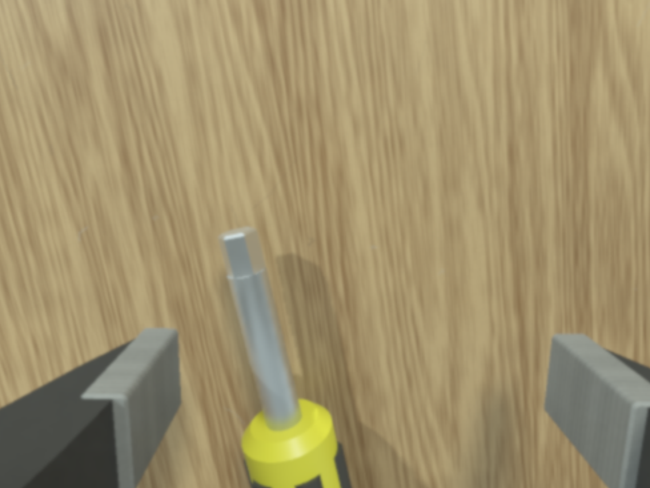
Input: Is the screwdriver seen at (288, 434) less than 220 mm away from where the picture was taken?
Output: yes
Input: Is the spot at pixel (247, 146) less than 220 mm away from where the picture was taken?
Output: yes
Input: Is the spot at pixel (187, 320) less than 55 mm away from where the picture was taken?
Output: no
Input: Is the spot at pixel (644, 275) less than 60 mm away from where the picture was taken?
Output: no
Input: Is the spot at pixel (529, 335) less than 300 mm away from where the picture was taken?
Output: yes
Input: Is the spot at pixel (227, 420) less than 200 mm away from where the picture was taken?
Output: yes
